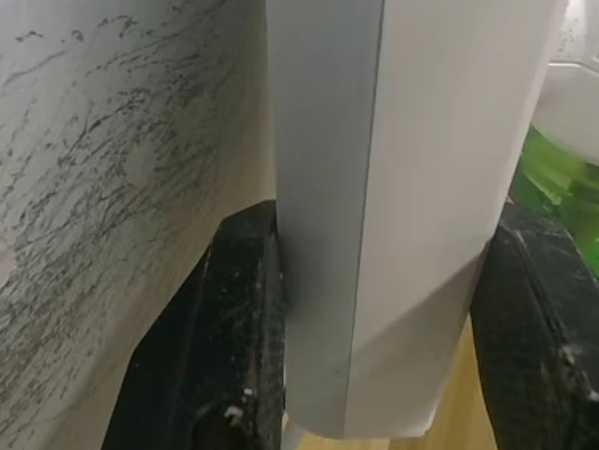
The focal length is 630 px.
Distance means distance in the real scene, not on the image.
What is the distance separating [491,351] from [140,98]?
2.22 inches

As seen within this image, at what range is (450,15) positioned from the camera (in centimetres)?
5.9

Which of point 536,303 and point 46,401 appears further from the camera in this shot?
point 46,401

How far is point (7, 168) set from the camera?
6.8cm

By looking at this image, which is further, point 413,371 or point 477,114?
point 413,371

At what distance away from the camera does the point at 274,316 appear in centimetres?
7.4

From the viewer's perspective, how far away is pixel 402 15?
0.059m

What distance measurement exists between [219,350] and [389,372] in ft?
0.129

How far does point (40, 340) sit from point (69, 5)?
0.045 meters

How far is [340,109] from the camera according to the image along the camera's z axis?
0.066 meters

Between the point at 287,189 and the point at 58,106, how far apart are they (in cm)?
2.8

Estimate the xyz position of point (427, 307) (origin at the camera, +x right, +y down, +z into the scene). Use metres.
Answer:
(0.017, 0.011, 0.085)

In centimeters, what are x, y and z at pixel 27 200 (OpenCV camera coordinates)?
(-3.2, -0.3, 7.4)

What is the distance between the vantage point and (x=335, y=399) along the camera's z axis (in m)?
0.103

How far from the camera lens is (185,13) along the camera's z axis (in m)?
0.086

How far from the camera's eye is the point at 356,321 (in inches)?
3.45

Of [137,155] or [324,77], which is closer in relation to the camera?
[324,77]

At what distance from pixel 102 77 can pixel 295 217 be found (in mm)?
29

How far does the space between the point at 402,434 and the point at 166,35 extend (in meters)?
0.078

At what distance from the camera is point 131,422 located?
0.208 ft

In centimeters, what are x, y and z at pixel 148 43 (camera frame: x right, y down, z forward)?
(-2.0, -2.4, 8.1)
